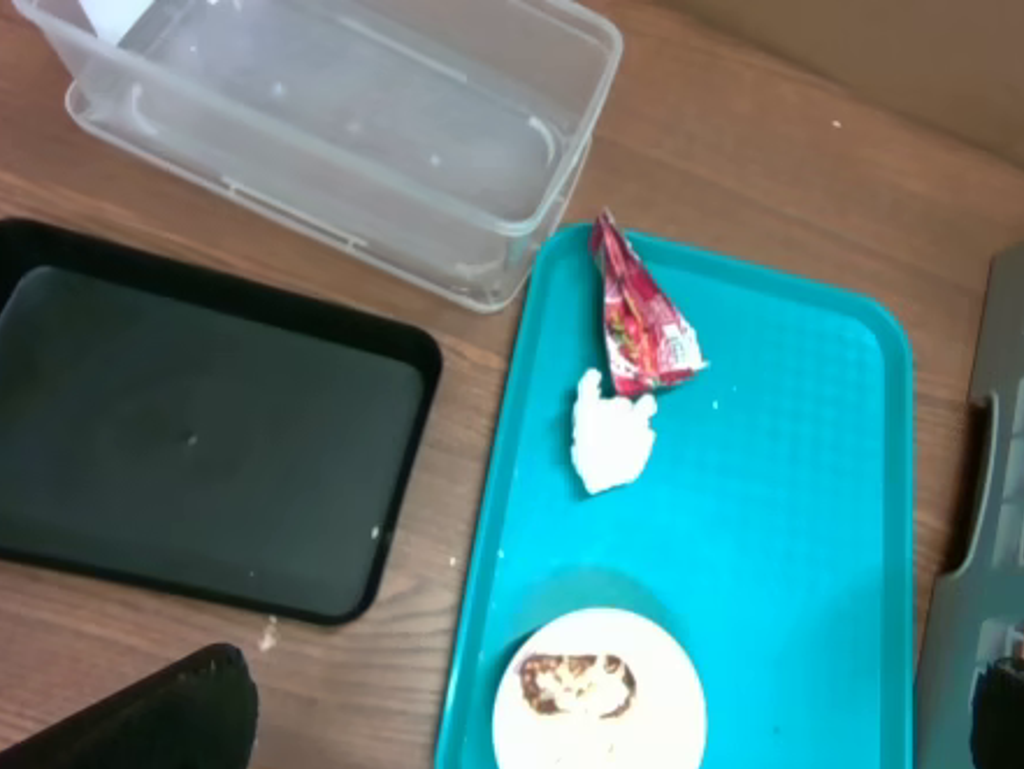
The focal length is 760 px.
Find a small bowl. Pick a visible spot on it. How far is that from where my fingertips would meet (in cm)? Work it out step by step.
Where the fingertips would meet: pixel (610, 687), depth ≈ 9.5 cm
Small bowl: pixel (597, 767), depth ≈ 43.3 cm
Ahead = object depth - fingertip depth = 43.3 - 9.5 = 33.8 cm
Right of the fingertips ≈ -1.0 cm
Down from the fingertips ≈ 16.6 cm
Straight-line distance = √(ahead² + right² + down²) = √(33.8² + (-1.0)² + 16.6²) = 37.7 cm
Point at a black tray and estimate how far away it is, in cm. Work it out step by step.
Location: (147, 417)
Opposite edges: (104, 576), (188, 267)
Size in pixels = √((188 - 104)² + (576 - 267)²) = 320 px
Real size ≈ 18.8 cm
Distance = focal length × real size / size in pixels = 760 × 18.8 / 320 = 44.6 cm
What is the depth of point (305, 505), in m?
0.454
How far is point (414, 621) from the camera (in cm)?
45.1
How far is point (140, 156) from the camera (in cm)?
49.4
